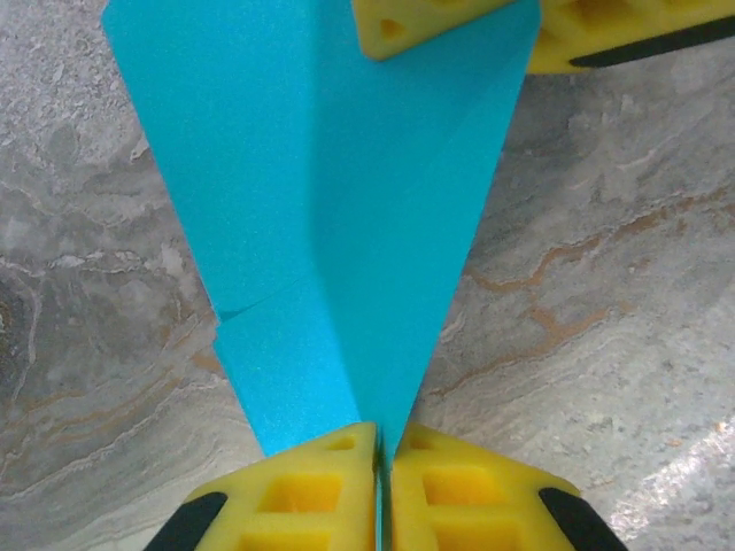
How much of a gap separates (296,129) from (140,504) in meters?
0.103

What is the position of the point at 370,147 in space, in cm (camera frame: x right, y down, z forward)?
(-0.1, -2.7, 9.3)

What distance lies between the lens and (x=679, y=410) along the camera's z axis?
96mm

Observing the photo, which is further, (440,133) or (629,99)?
(629,99)

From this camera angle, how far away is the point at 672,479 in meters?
0.095

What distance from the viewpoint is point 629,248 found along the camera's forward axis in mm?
102

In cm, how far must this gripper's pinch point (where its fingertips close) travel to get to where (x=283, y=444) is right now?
2.7

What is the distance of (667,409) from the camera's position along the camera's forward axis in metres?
0.097

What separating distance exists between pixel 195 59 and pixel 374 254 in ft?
0.244

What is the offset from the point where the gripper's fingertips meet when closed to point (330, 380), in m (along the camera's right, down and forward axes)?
(-0.011, -0.011, 0.009)

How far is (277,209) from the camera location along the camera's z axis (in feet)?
0.362

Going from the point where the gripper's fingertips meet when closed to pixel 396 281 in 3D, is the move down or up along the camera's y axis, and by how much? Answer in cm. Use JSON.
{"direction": "up", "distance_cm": 3.4}

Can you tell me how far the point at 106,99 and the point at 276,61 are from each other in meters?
0.061

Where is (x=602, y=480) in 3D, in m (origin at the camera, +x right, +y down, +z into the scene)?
(0.050, 0.045, 0.097)

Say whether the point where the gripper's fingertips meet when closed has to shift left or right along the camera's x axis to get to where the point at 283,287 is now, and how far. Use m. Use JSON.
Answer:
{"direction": "left", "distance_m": 0.023}

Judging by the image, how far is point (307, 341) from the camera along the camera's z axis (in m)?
0.105

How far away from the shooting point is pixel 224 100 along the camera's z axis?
11.5 centimetres

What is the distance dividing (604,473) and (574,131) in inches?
3.09

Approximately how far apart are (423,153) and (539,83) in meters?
0.047

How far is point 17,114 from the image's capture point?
13.7cm

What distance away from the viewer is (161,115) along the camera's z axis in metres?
0.123

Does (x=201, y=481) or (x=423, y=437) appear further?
(x=201, y=481)

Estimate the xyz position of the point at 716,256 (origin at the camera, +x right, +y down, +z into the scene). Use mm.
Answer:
(76, -4, 99)

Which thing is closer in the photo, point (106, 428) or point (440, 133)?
point (440, 133)

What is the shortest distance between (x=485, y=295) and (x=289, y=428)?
0.056 metres
